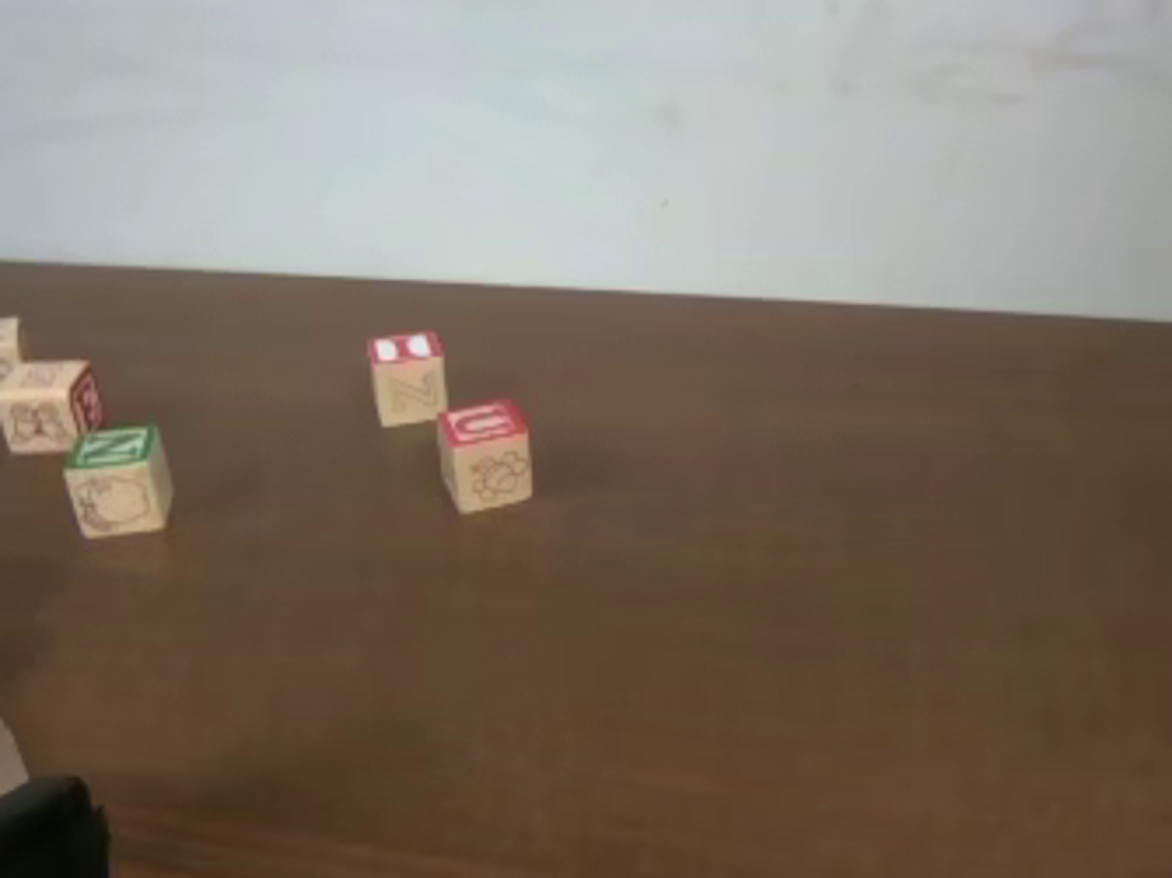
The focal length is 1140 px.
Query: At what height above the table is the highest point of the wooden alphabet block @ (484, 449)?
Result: About 0.032 m
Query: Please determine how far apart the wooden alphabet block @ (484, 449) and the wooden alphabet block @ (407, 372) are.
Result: About 0.077 m
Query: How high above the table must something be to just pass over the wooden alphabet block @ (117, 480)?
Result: About 0.032 m
